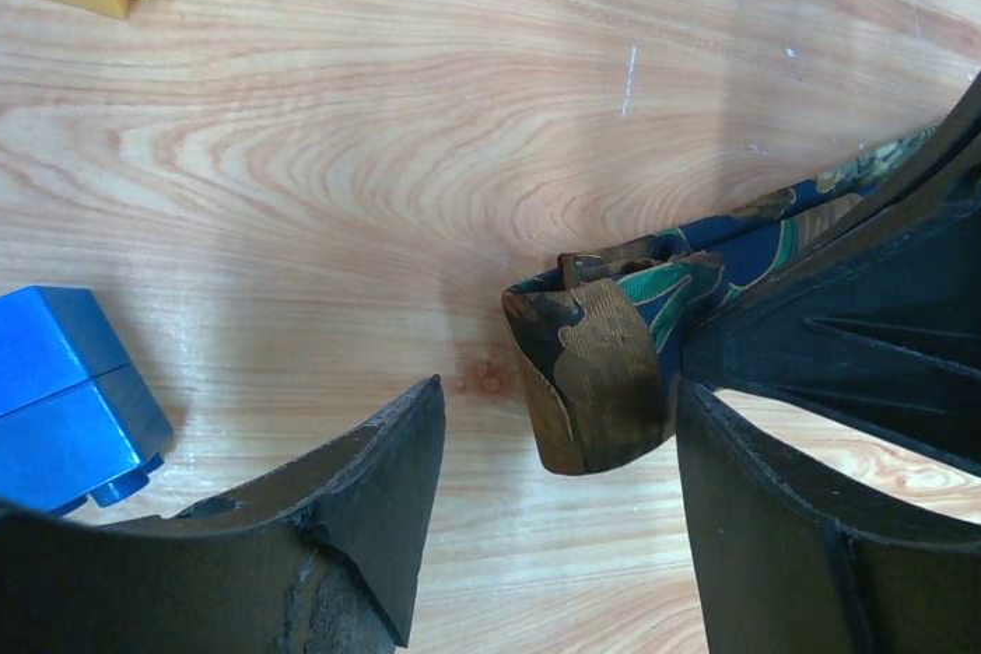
Prompt: If this photo were cropped to just its right half, would most of the blue block at (x=42, y=345) survive the crop?
Response: No

Prompt: If we cropped this photo down to only its left half, would the blue block at (x=42, y=345) still be in it?
Response: Yes

